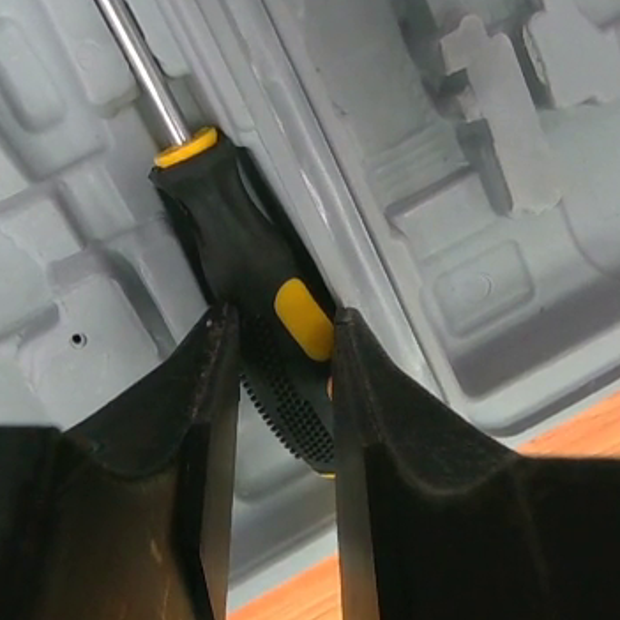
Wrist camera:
the tool case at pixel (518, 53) along-axis offset from the jaw tips - 4.7 cm.
claw tip to the screwdriver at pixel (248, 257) distance - 2.2 cm.
the tool case lateral displacement from the fingertips - Right by 5.0 cm.
